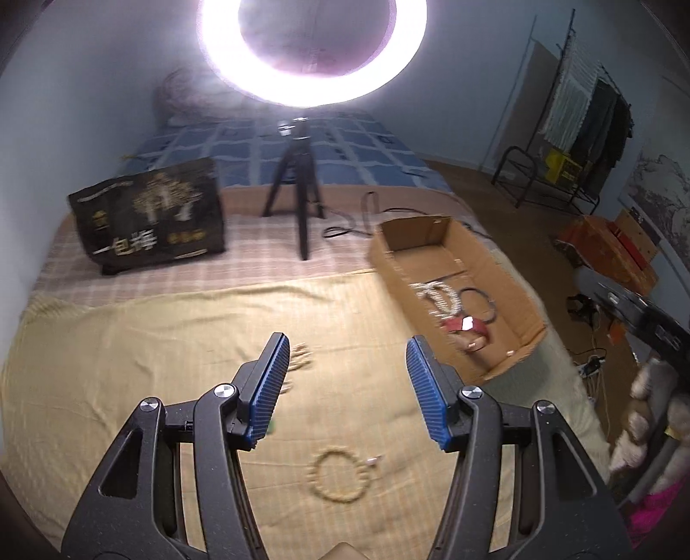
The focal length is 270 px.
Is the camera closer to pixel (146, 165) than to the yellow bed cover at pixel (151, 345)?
No
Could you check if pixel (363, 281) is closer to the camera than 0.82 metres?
Yes
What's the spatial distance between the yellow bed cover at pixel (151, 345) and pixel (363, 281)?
The vector from the yellow bed cover at pixel (151, 345) to pixel (363, 281) has a length of 30 centimetres.
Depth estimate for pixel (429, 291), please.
The estimated depth of pixel (429, 291) from the camera is 37 centimetres.
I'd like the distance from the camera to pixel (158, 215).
The z-distance from the camera to pixel (158, 215) is 29 centimetres.
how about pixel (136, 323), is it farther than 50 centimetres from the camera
No
